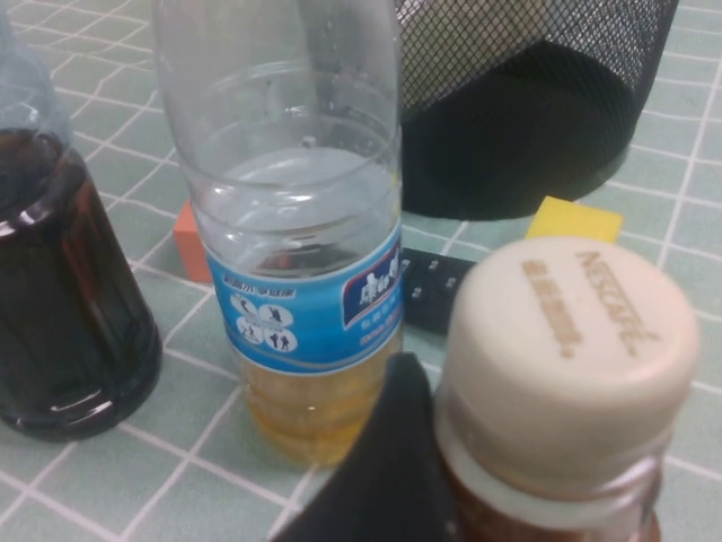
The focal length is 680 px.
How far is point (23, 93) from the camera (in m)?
0.228
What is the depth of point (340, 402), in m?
0.250
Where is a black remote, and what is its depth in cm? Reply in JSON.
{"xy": [432, 276], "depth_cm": 33.6}
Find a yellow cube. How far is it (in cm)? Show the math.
Pixel: (560, 217)
Opposite edges: (535, 217), (621, 221)
Span in pixels = sqrt((621 - 535)^2 + (221 - 217)^2) = 86 px
Real span ≈ 4.0 cm
Distance = focal length * real span / span in pixels = 680 * 4.0 / 86 = 31.6 cm
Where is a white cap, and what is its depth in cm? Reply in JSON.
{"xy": [575, 338], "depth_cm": 7.9}
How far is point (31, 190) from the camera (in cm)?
22.9
